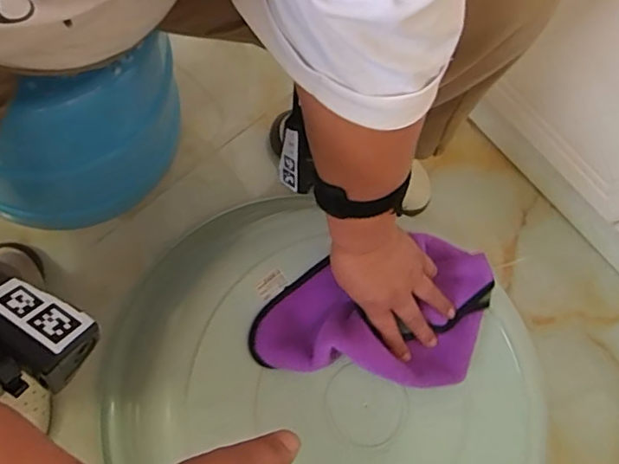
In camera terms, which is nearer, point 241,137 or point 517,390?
point 517,390

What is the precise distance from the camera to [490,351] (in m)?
0.59

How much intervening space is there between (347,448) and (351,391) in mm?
53

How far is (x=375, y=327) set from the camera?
1.701 feet

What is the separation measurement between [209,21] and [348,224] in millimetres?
206

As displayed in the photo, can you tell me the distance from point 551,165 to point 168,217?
54.3cm

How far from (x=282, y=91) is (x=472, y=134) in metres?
0.31

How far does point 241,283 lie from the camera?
549 mm

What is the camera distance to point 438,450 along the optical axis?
0.55m

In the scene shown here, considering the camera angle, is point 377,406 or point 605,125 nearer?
point 377,406

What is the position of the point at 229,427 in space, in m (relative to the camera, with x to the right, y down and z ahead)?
(-0.074, 0.180, 0.486)

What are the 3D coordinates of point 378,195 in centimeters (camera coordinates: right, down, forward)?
(5.1, -2.7, 39.7)

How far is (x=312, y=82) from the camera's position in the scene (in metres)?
0.30

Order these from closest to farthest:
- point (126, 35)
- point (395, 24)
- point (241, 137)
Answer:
1. point (395, 24)
2. point (126, 35)
3. point (241, 137)

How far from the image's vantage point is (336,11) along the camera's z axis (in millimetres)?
234

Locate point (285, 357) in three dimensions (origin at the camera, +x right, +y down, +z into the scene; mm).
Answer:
(-23, 119, 503)

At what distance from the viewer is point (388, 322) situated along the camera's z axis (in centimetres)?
52.2

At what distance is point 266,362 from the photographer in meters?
0.51

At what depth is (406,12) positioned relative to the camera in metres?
0.23

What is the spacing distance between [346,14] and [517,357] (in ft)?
1.55

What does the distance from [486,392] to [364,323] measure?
168mm

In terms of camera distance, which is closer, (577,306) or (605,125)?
(605,125)

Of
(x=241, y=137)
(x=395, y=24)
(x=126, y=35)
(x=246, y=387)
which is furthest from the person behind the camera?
(x=241, y=137)
